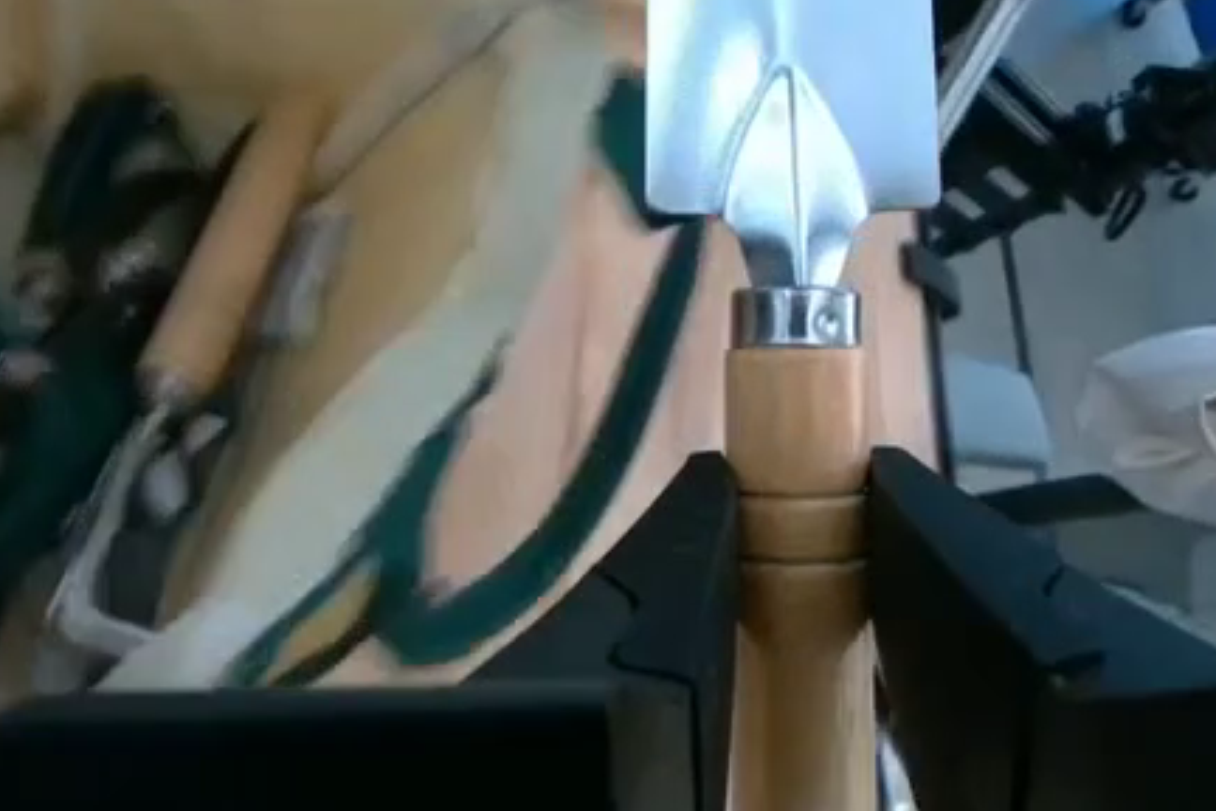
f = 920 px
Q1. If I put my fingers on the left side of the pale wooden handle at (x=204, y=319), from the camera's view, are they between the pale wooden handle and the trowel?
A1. No.

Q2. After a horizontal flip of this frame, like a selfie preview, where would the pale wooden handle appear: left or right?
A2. Right.

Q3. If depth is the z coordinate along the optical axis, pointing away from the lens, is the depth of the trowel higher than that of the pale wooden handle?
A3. No.

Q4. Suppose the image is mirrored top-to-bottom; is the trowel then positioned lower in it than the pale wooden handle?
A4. Yes.

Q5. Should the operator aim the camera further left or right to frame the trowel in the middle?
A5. Right.

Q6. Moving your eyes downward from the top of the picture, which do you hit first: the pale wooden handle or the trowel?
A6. The trowel.

